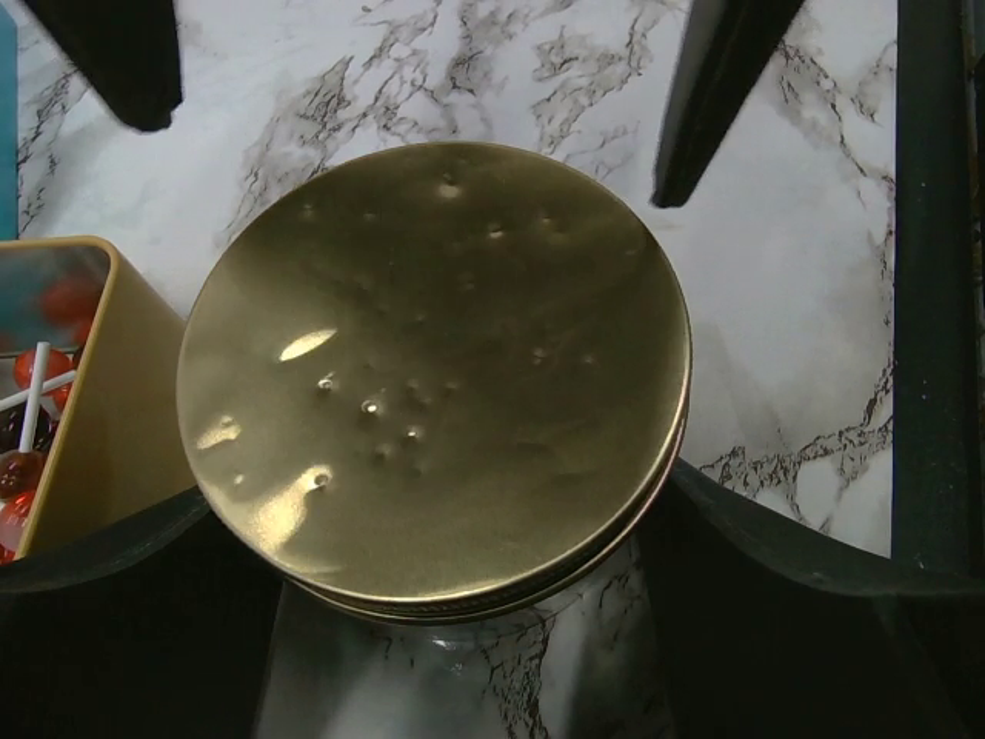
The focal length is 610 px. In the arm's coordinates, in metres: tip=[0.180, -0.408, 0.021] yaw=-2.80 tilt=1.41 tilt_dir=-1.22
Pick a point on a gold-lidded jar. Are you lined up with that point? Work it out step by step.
Gold-lidded jar: at (436, 362)
Where the gripper would land if it went straight down: (470, 452)
Error right in the image ≈ 0.002 m
Error up in the image ≈ -0.011 m (measured in the arm's xy plane; from this camera angle, the point appears above the landing spot)
Image right, in the arm's axes = (cos(yaw), sin(yaw)) = (cos(-2.80), sin(-2.80)) = (-0.942, -0.335)
Image up, in the arm's axes = (-sin(yaw), cos(yaw)) = (0.335, -0.942)
Move = error right · image right + error up · image up = 0.002 · (-0.942, -0.335) + (-0.011) · (0.335, -0.942) = (-0.006, 0.010) m
Target = tip + move = (0.180, -0.408) + (-0.006, 0.010) = (0.174, -0.398) m
Distance to move = √((-0.006)² + 0.010²) = 0.012 m
Lined up (within 0.02 m)? 0.012 < 0.02, so yes
